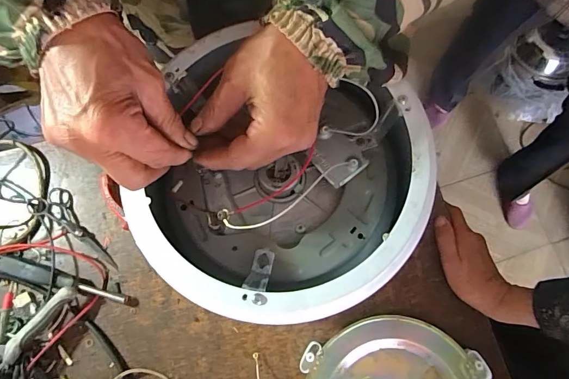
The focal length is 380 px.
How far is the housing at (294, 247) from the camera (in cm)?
32.9
